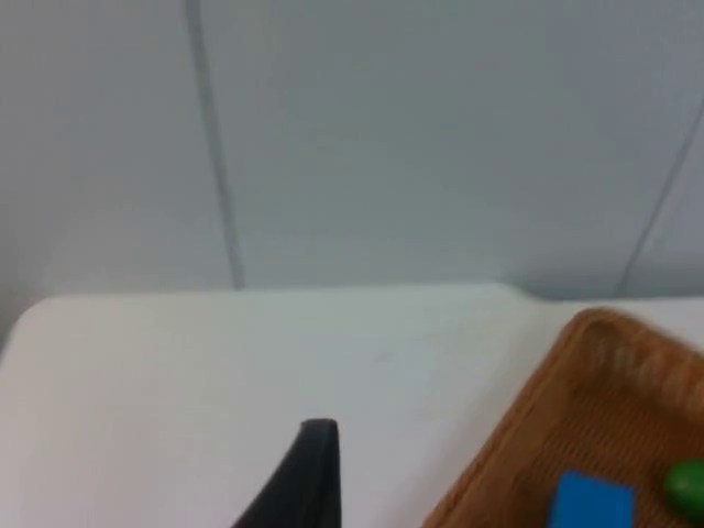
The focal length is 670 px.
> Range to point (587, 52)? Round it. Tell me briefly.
Depth: 52 cm.
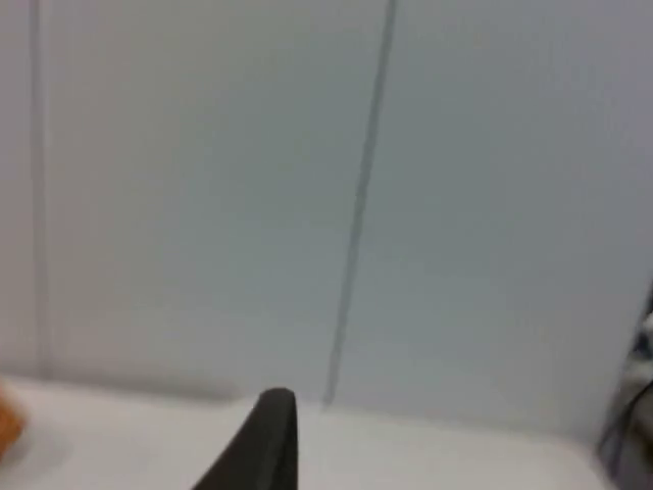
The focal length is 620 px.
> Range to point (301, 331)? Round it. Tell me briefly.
Depth: 85 cm.
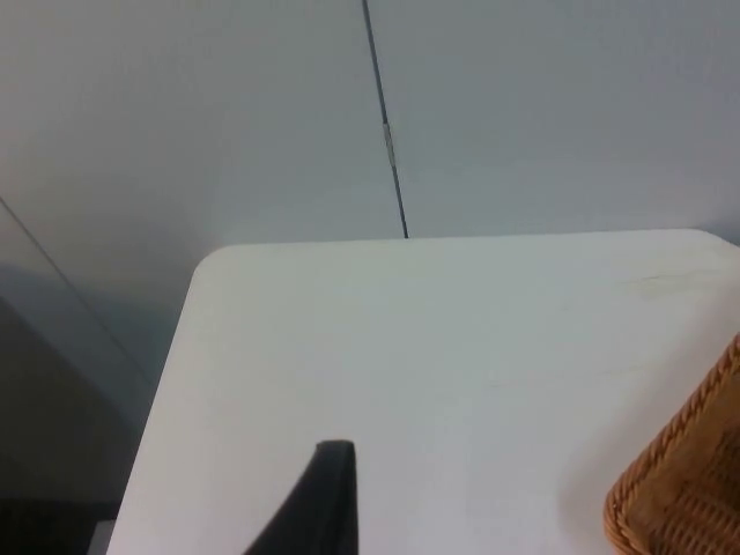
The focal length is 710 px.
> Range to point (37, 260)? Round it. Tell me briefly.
Depth: 79 cm.
